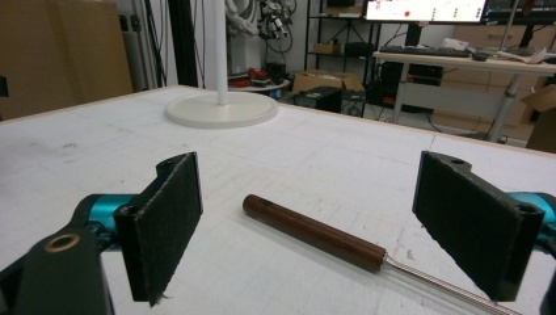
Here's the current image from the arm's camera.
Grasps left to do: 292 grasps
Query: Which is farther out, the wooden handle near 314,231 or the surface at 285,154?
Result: the surface at 285,154
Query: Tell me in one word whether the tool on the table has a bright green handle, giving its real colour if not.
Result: Brown
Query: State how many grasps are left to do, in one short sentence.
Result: There are 292 grasps left to do.
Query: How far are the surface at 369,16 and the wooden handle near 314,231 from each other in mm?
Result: 1766 mm
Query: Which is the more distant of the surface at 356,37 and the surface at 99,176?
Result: the surface at 356,37
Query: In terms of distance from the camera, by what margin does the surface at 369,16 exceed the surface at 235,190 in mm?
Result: 1368 mm
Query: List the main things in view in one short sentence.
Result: There is a tool with a handle and a thin metal rod, a white table, a round white base with a pole, two dark gripper fingers, cardboard boxes, shelves and a desk with a monitor.
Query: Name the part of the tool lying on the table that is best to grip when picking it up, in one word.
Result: Handle
